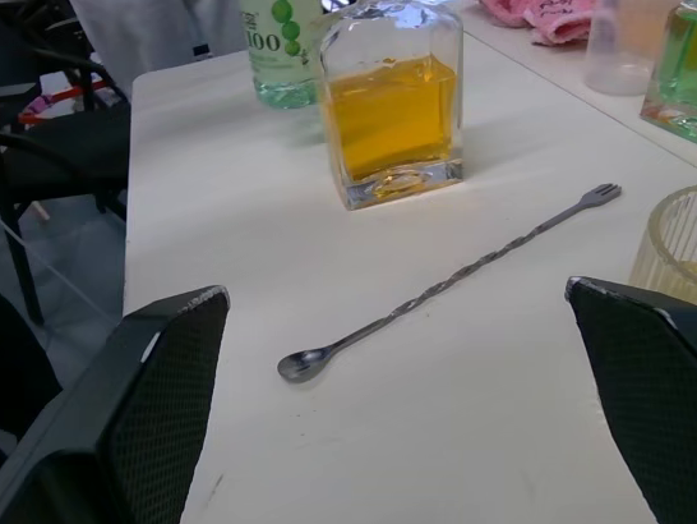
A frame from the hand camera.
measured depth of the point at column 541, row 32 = 50.7 cm
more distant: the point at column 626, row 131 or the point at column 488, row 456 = the point at column 626, row 131
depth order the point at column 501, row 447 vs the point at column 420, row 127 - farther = the point at column 420, row 127
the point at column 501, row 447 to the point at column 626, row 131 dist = 29.6 cm
